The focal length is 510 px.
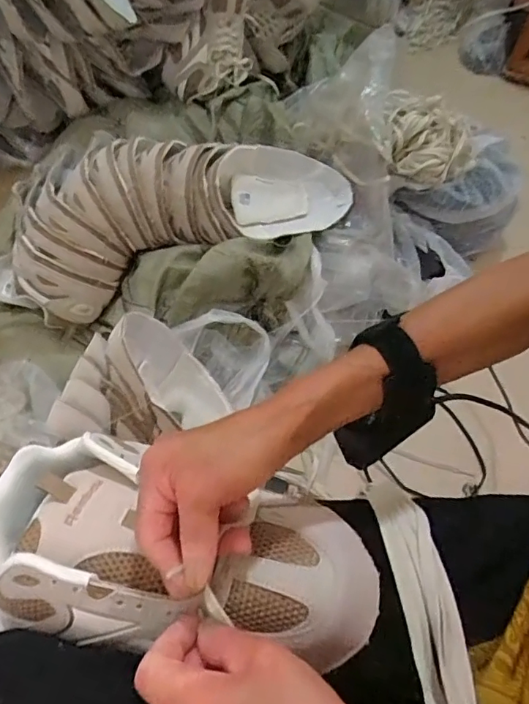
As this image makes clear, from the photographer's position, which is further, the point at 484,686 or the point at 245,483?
the point at 484,686

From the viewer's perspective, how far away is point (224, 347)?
730 mm

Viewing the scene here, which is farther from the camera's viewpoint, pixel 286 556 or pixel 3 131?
pixel 3 131

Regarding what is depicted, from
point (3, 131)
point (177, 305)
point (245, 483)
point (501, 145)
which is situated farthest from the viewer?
point (3, 131)

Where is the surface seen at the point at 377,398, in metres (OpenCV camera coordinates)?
(0.067, 0.026, 0.303)

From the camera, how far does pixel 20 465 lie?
0.364 m

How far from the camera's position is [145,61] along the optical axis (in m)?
0.874

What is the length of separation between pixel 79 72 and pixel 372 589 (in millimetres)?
917

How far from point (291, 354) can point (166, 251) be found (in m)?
0.240

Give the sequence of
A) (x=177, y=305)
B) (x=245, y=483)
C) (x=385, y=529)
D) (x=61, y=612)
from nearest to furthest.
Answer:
(x=245, y=483) < (x=61, y=612) < (x=385, y=529) < (x=177, y=305)

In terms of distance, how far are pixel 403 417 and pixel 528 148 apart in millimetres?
1167

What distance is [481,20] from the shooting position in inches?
50.81

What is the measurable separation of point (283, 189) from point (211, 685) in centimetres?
71.7

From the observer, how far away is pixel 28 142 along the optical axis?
96.9 cm

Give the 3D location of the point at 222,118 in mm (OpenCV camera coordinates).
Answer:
(-78, -437, 913)

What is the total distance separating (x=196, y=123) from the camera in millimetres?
875

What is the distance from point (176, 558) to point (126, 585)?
0.044 metres

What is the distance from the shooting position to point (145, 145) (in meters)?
0.738

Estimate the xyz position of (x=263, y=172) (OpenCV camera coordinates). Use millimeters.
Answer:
(-2, -293, 803)

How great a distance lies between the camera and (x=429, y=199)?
2.661ft

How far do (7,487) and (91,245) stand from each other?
0.405 m

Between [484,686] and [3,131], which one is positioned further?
[3,131]

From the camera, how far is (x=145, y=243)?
2.453ft
